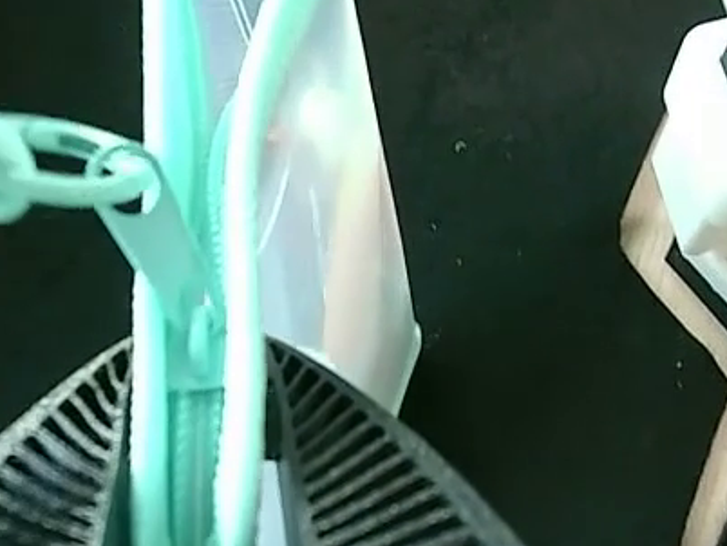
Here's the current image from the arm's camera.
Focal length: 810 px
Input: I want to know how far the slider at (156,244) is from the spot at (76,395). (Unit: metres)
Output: 0.024
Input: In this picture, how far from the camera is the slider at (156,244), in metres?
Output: 0.119
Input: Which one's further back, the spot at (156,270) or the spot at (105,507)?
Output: spot at (156,270)
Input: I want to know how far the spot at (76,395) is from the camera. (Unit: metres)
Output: 0.114
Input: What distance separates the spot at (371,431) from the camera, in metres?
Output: 0.112
